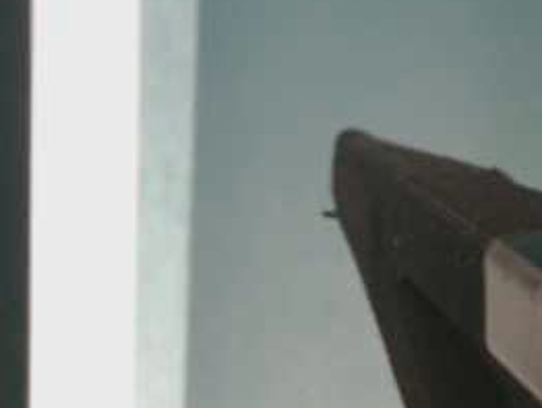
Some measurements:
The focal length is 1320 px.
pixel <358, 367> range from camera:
23.0 centimeters.
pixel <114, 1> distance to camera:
20.6 centimeters.
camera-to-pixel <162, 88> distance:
21.1 centimeters.
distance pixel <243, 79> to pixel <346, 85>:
1.7 centimeters.
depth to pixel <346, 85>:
21.6 centimeters.
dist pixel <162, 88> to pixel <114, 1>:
1.6 centimeters.
